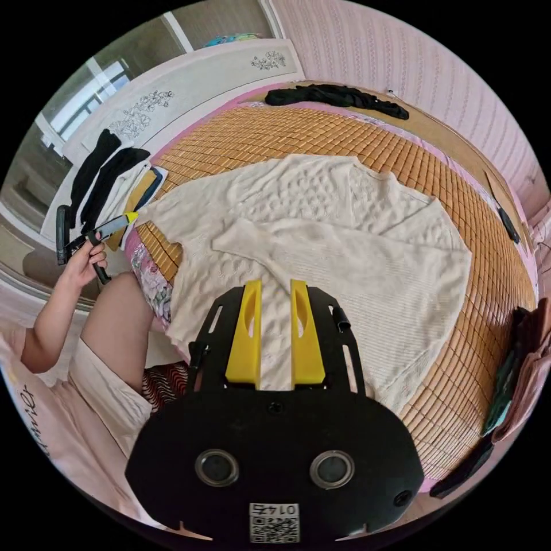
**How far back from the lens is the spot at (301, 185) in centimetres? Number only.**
29.0

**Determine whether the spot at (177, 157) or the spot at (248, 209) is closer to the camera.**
spot at (248, 209)

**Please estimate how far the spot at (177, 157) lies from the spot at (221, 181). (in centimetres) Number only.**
40.3

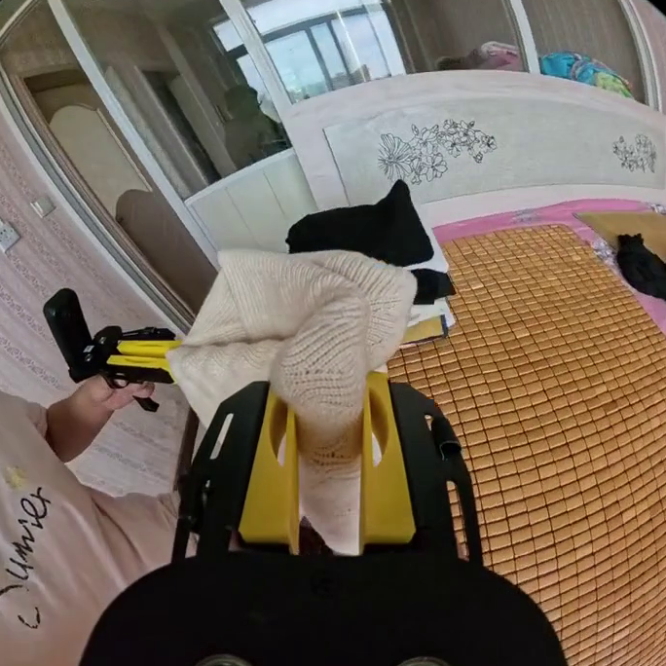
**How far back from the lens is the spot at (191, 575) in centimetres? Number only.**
3.6

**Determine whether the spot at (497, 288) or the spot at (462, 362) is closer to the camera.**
spot at (462, 362)

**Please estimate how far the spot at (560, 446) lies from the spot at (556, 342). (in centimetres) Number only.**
25.1

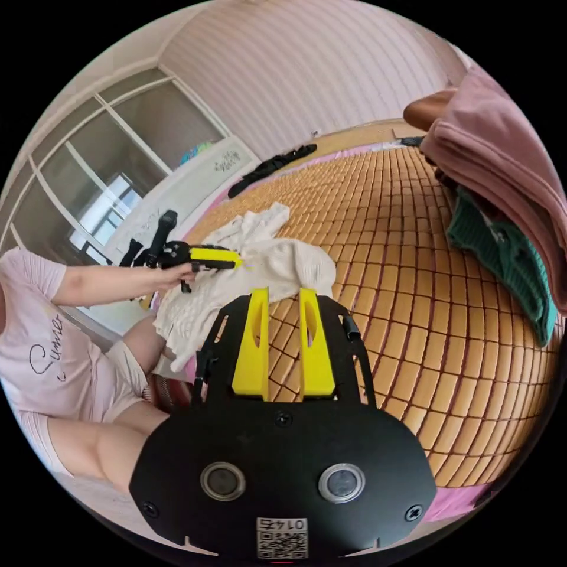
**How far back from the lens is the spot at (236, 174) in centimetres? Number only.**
147.3

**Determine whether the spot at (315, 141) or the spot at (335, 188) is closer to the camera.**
spot at (335, 188)

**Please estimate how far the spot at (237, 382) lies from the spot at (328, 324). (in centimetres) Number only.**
5.4

